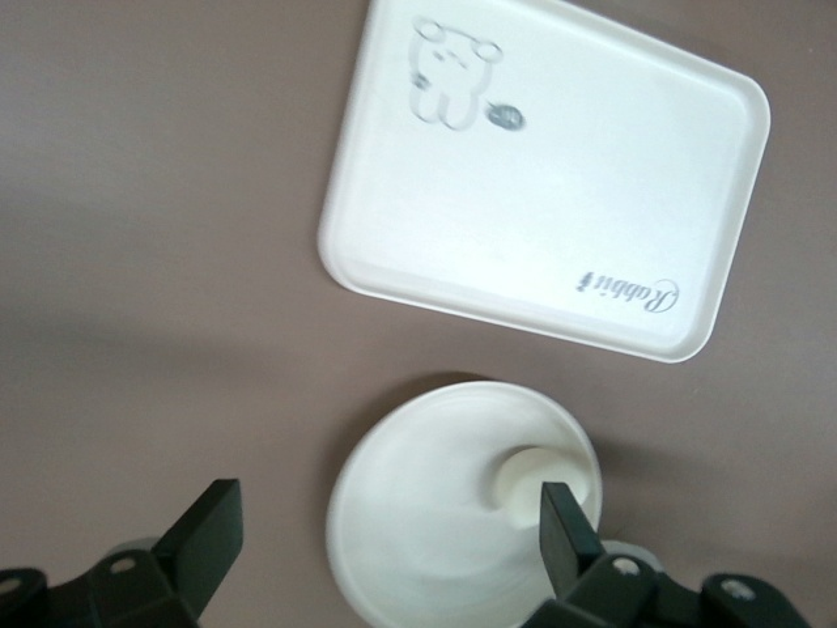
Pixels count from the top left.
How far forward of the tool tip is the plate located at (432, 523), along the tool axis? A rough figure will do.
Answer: 20 cm.
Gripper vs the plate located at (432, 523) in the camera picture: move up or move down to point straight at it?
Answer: Down.
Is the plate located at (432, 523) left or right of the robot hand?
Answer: Right.
